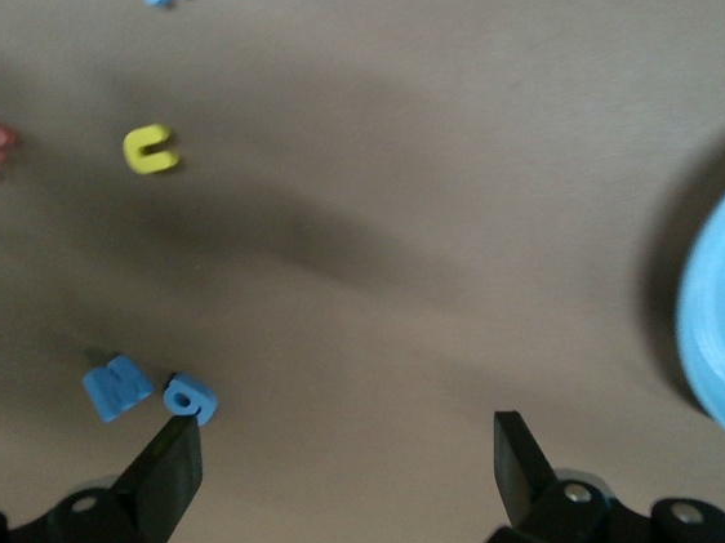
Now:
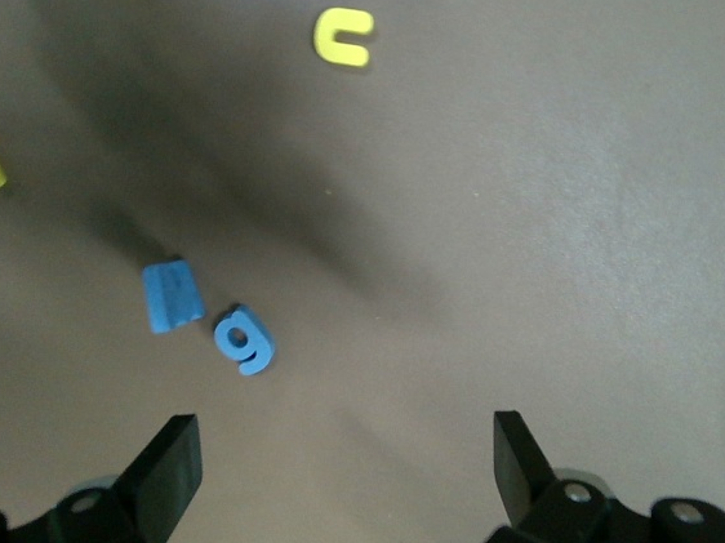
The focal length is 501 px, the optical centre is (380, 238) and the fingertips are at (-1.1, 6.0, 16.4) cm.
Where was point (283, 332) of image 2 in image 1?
[220, 384]
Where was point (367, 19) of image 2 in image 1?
[157, 130]
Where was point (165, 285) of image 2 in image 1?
[105, 383]
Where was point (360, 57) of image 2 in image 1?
[166, 161]
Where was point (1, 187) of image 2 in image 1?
out of view
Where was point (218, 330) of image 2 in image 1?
[166, 398]
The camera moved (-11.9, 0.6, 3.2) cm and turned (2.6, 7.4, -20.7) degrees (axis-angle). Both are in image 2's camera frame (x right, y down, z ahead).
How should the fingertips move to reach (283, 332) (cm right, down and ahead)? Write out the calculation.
Match in image 1: (220, 384)
Lens distortion: small
Corrected for the turn = (220, 384) rotated by (-2.6, -7.4, 20.7) degrees = (94, 335)
Parallax in x = 94 - 283 = -189 px
Pixels from centre = 94 - 380 = -286 px
Depth = (focal length * move right - pixels from centre * move ahead) / parallax = (501 * (-11.9) - (-286) * 3.2) / (-189) = (-5961.9 - (-915.2)) / (-189) = -5046.7 / (-189) = 26.7 cm
Right of the camera = (x - centre x) * depth / focal length = (283 - 380) * 26.7 / 501 = -5.2 cm
Down from the camera = (y - centre y) * depth / focal length = (332 - 238) * 26.7 / 501 = 5.0 cm
Offset = (right, down, depth) - fingertips = (-5.2, 5.0, 26.7) - (-1.1, 6.0, 16.4) = (-4.1, -1.0, 10.3) cm
Between the fingers? no
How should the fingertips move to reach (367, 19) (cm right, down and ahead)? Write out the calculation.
Match in image 1: (157, 130)
Lens distortion: small
Corrected for the turn = (157, 130) rotated by (-2.6, -7.4, 20.7) degrees = (132, 60)
Parallax in x = 132 - 367 = -235 px
Pixels from centre = 132 - 380 = -248 px
Depth = (focal length * move right - pixels from centre * move ahead) / parallax = (501 * (-11.9) - (-248) * 3.2) / (-235) = (-5961.9 - (-793.6)) / (-235) = -5168.3 / (-235) = 22.0 cm
Right of the camera = (x - centre x) * depth / focal length = (367 - 380) * 22.0 / 501 = -0.6 cm
Down from the camera = (y - centre y) * depth / focal length = (19 - 238) * 22.0 / 501 = -9.6 cm
Offset = (right, down, depth) - fingertips = (-0.6, -9.6, 22.0) - (-1.1, 6.0, 16.4) = (0.5, -15.6, 5.6) cm
Between the fingers? no
